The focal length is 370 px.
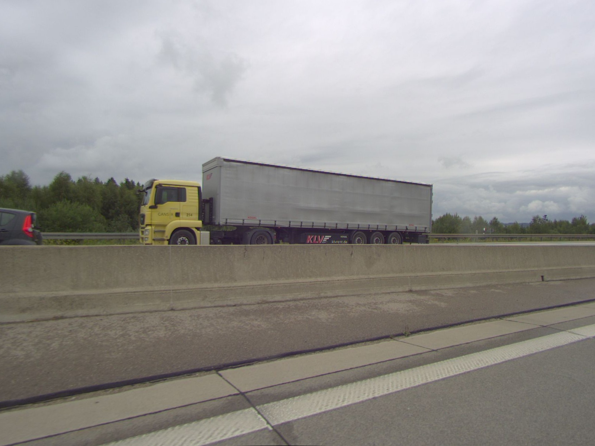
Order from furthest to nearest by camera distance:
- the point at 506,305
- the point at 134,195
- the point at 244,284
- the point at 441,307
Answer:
the point at 134,195, the point at 506,305, the point at 441,307, the point at 244,284

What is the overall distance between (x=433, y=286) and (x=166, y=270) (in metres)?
5.74

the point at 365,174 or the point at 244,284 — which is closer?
the point at 244,284

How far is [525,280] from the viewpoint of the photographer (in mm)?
9932

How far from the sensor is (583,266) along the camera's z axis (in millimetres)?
11765

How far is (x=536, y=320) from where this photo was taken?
19.6 feet

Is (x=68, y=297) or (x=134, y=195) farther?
(x=134, y=195)

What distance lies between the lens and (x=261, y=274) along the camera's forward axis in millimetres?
6357

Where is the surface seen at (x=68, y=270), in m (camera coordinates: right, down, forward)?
(-3.18, 0.63, 4.99)

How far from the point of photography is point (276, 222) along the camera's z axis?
17197 mm

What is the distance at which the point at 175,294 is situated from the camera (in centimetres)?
555

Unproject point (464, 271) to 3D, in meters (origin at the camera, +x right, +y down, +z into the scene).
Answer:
(4.02, 1.12, 8.97)

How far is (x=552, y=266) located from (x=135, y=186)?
54.7m

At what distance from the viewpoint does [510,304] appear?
710 centimetres

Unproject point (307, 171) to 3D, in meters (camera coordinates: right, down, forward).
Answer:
(0.47, -2.47, 18.21)

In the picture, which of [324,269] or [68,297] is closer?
[68,297]

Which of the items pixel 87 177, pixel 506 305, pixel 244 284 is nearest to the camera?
pixel 244 284

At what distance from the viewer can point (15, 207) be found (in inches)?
1362

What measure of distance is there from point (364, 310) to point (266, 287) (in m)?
1.70

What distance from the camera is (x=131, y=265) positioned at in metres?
5.38

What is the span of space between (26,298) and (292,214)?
13.4 meters

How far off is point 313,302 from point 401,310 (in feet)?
4.85

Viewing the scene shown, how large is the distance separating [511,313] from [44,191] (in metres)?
56.1
